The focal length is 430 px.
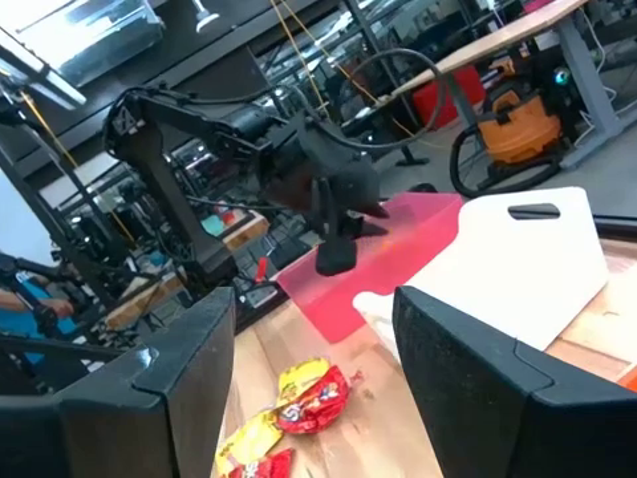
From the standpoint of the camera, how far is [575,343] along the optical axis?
347 mm

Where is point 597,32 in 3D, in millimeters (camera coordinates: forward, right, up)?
(2817, 1742, 1293)

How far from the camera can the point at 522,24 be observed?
9.048ft

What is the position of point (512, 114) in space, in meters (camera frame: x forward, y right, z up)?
(2.862, 1.241, 0.798)

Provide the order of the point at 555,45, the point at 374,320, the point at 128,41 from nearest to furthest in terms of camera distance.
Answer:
the point at 374,320 → the point at 555,45 → the point at 128,41

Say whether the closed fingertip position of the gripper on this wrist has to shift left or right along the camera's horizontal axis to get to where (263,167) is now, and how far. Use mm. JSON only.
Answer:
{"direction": "left", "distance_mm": 67}

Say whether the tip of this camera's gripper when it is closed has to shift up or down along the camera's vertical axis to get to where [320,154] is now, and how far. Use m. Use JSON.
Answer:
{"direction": "up", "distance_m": 0.107}

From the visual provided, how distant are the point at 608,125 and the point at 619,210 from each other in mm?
925

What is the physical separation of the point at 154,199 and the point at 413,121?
15.003 ft

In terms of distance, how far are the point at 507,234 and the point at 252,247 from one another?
1.18 m

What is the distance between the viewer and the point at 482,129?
120.68 inches

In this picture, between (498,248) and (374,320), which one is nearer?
(374,320)

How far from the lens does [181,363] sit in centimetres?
6.6

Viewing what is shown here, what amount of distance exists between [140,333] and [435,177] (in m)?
2.66

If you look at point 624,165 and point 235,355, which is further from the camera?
point 624,165

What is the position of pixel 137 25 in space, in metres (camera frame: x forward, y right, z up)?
(3.702, -1.618, 1.903)

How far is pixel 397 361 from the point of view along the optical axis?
0.44m

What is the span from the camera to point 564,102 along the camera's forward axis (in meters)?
2.87

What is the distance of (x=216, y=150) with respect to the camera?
525 mm

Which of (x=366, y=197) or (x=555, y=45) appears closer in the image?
(x=366, y=197)

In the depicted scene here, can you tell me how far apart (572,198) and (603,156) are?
262.4 centimetres

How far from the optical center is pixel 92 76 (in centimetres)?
366.4

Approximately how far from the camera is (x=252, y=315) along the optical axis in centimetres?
76.1

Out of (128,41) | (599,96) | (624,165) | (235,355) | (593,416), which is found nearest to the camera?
(593,416)

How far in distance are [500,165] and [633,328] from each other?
2.96m

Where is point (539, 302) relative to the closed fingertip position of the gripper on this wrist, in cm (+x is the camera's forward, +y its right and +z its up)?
(25.8, 17.9, -3.4)

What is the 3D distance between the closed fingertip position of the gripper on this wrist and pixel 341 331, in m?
0.44
